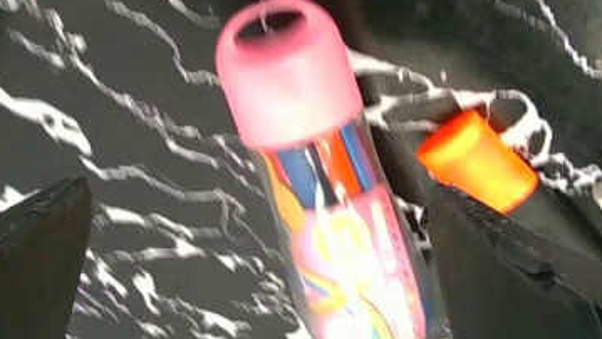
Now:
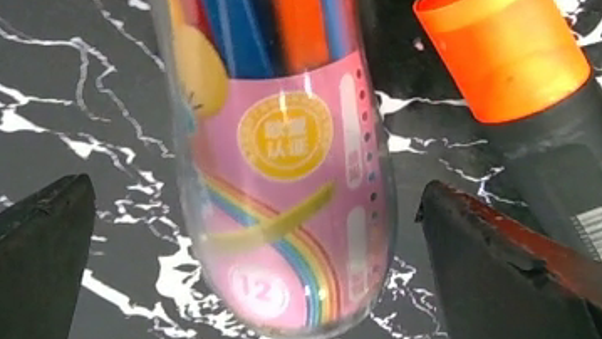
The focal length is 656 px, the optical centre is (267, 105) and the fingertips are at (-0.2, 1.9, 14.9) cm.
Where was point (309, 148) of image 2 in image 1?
[358, 247]
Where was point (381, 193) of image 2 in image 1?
[411, 272]
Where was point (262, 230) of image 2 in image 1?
[340, 301]
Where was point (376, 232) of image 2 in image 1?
[413, 297]
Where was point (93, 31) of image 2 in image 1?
[228, 184]
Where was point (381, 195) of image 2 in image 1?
[411, 273]
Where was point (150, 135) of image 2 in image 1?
[270, 247]
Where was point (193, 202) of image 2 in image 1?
[297, 287]
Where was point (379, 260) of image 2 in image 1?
[419, 317]
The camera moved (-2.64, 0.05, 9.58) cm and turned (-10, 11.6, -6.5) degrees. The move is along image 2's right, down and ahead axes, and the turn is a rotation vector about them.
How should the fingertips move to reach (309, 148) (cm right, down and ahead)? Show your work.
Match in image 1: (358, 247)
Lens distortion: small
Without the rotation = (358, 247) rotated by (10, -11.6, 6.5) degrees = (214, 131)
Parallax in x = 214 - 309 = -95 px
Pixels from centre = 214 - 267 = -53 px
Depth = (focal length * move right - pixels from centre * move ahead) / parallax = (656 * (-2.64) - (-53) * 9.58) / (-95) = (-1731.84 - (-507.74)) / (-95) = -1224.1 / (-95) = 12.9 cm
Right of the camera = (x - centre x) * depth / focal length = (309 - 267) * 12.9 / 656 = 0.8 cm
Down from the camera = (y - centre y) * depth / focal length = (148 - 105) * 12.9 / 656 = 0.8 cm
Offset = (right, down, depth) - fingertips = (0.8, 0.8, 12.9) - (-0.2, 1.9, 14.9) = (1.0, -1.1, -2.0) cm
Between the fingers? no
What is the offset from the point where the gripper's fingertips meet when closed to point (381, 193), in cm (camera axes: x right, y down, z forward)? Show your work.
Match in image 1: (411, 272)
Lens distortion: small
Without the rotation = (411, 272) rotated by (10, -11.6, 6.5) degrees = (261, 159)
Parallax in x = 261 - 381 = -120 px
Pixels from centre = 261 - 267 = -6 px
Depth = (focal length * move right - pixels from centre * move ahead) / parallax = (656 * (-2.64) - (-6) * 9.58) / (-120) = (-1731.84 - (-57.48)) / (-120) = -1674.36 / (-120) = 14.0 cm
Right of the camera = (x - centre x) * depth / focal length = (381 - 267) * 14.0 / 656 = 2.4 cm
Down from the camera = (y - centre y) * depth / focal length = (193 - 105) * 14.0 / 656 = 1.9 cm
Offset = (right, down, depth) - fingertips = (2.4, 1.9, 14.0) - (-0.2, 1.9, 14.9) = (2.6, 0.0, -0.9) cm
Between the fingers? maybe
